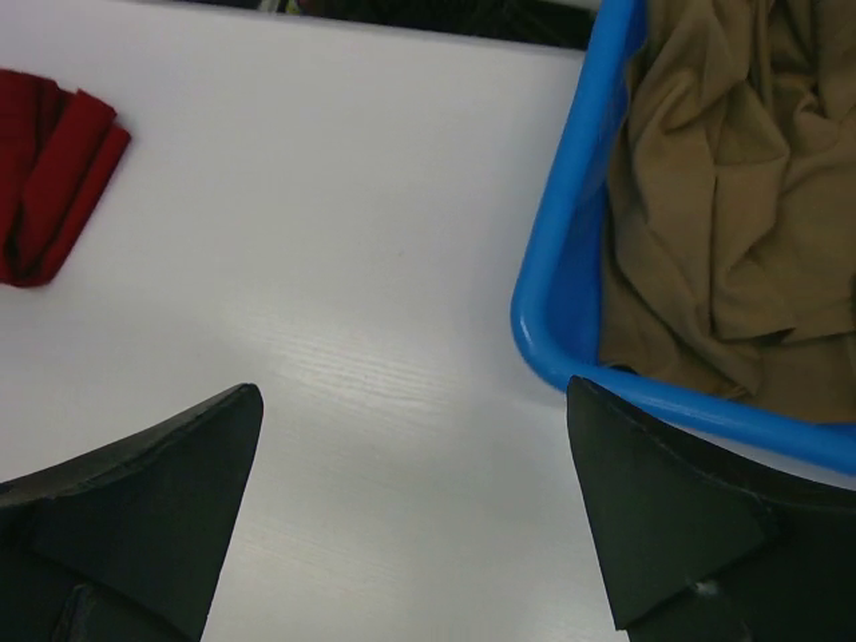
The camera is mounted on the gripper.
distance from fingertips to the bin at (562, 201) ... 17.8 centimetres
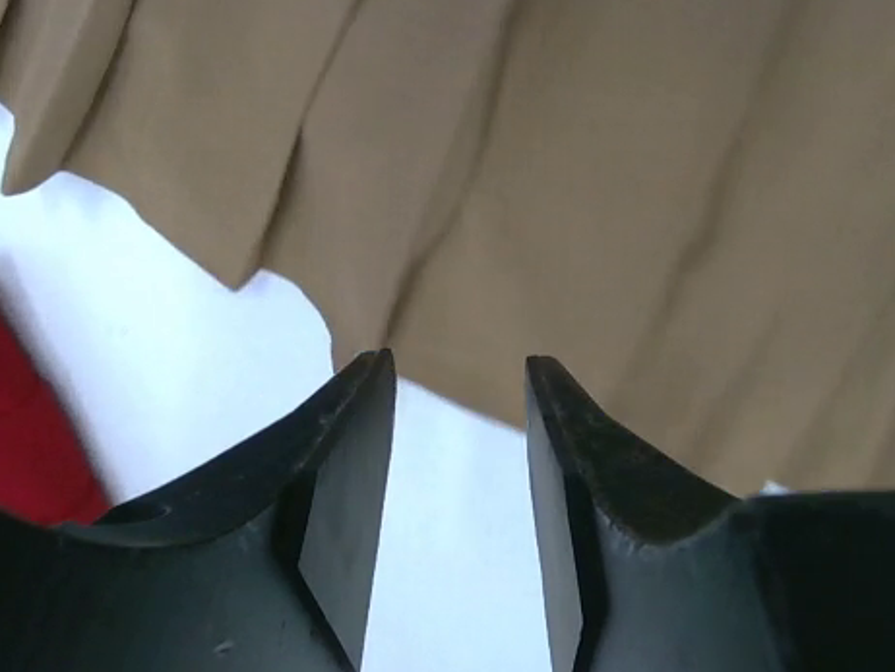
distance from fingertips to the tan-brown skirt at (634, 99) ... 12.9 centimetres
